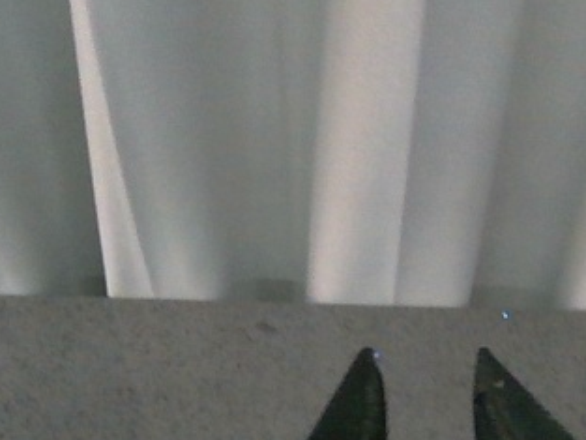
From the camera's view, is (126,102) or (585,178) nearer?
(126,102)

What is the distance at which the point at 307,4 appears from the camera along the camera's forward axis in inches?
17.39

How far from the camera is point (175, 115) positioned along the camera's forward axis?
462 mm

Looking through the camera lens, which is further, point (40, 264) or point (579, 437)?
point (40, 264)

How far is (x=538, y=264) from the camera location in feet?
1.796

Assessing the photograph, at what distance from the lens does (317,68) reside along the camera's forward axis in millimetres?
458

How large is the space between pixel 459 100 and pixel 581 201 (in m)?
0.129

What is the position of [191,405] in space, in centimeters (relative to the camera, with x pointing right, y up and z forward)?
(-6.3, -11.7, 47.8)

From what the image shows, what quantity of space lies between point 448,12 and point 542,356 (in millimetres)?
246

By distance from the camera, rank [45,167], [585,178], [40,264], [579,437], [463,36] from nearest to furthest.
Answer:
[463,36] < [579,437] < [585,178] < [45,167] < [40,264]

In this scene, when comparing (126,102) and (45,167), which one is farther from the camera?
(45,167)

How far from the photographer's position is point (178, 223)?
0.512 m

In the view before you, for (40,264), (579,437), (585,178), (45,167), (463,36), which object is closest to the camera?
(463,36)

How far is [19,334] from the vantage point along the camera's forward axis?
1.752 feet

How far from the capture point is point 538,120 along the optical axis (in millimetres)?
470

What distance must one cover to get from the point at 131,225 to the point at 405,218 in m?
0.184

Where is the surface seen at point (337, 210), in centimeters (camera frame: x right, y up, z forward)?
(3.1, 0.6, 50.2)

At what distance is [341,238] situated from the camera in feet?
1.692

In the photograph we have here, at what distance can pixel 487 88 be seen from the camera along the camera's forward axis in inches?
17.30

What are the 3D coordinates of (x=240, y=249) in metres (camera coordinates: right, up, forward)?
(-0.038, -0.022, 0.555)

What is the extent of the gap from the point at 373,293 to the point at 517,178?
0.132 metres

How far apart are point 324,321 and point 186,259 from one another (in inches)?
4.25

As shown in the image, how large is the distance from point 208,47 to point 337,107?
85 mm
